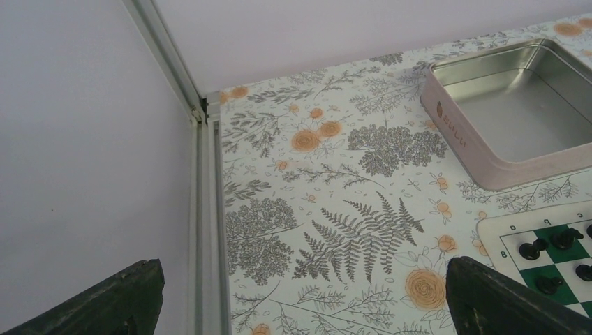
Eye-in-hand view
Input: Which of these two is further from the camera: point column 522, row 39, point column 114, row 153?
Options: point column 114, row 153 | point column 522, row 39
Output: point column 522, row 39
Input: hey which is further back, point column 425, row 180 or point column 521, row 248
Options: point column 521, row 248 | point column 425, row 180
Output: point column 425, row 180
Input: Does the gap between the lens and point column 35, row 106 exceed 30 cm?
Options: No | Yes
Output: No
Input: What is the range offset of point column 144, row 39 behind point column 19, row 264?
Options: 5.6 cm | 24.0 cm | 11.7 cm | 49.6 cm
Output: 24.0 cm
